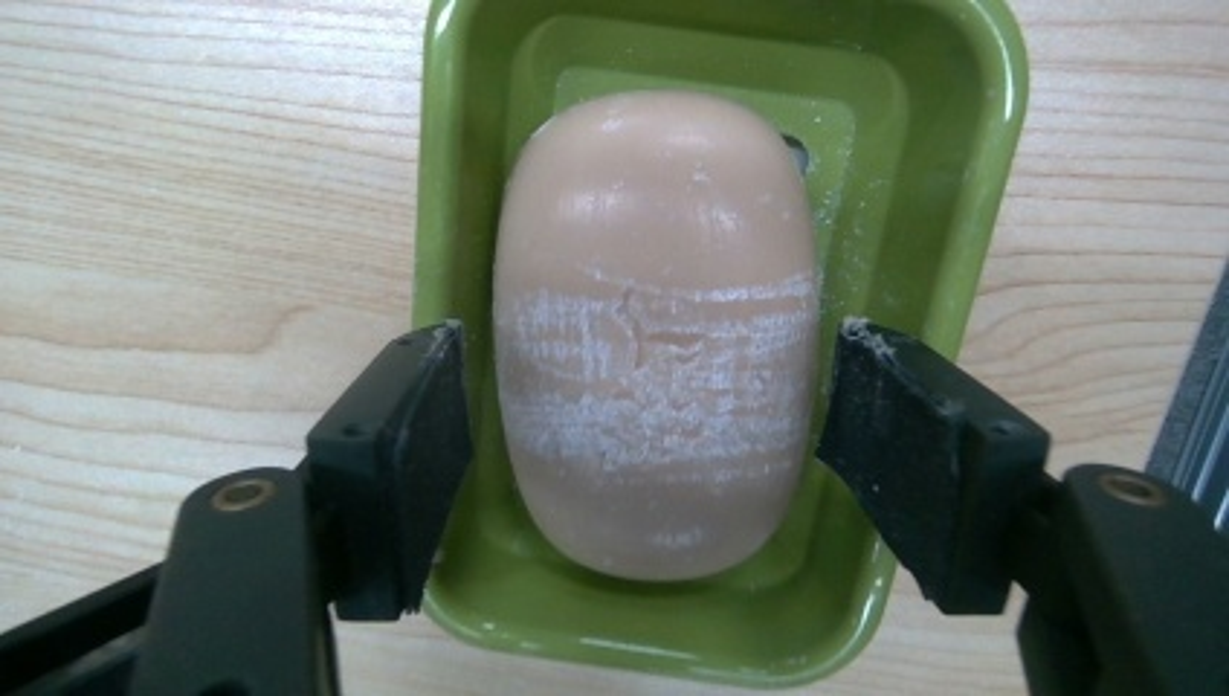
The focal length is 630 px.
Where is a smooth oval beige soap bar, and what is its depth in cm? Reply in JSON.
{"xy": [659, 294], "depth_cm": 7.7}
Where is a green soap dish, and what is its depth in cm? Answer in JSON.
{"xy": [885, 79], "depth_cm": 11.2}
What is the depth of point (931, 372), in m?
0.078
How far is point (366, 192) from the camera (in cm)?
13.6
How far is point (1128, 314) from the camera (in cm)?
13.5
